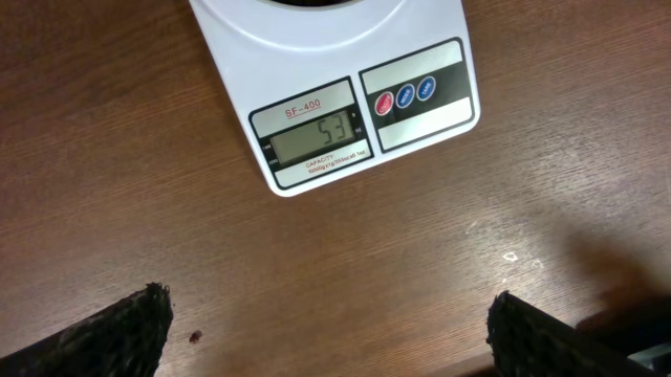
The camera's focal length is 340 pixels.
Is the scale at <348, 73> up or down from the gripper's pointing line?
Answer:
up
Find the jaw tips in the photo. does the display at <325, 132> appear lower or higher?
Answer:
higher
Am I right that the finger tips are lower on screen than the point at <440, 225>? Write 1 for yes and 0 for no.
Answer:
1
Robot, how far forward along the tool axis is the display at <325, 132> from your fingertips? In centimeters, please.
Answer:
14.4 cm
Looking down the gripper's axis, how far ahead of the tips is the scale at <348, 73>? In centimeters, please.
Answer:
15.0 cm
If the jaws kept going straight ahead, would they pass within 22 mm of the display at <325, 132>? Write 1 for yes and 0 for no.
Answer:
1
